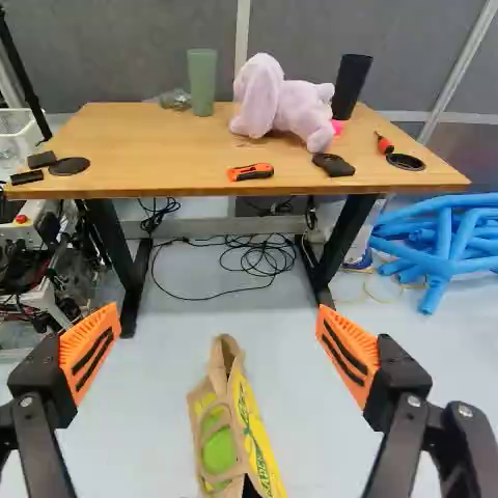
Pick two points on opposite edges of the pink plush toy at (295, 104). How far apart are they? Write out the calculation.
Actual span ≈ 25.7 cm
Edges: (234, 89), (331, 113)
Span in the image = sqrt((331 - 234)^2 + (113 - 89)^2) = 100 px
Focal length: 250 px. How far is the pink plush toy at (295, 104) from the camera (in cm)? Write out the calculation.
Distance = focal length * actual span / span in the image = 250 * 25.7 / 100 = 64.2 cm
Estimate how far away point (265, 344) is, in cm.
101.1
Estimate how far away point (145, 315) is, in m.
1.091
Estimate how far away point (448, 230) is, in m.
1.198
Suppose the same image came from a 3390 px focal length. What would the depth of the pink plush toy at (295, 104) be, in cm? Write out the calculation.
Distance = focal length * actual span / span in the image = 3390 * 25.7 / 100 = 871.2 cm
